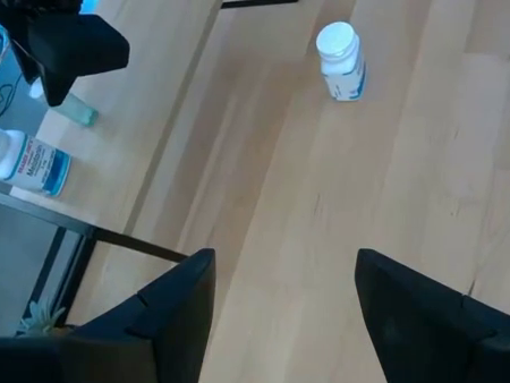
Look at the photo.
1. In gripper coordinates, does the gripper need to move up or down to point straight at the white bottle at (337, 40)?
Up.
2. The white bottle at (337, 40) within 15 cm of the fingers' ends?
No.
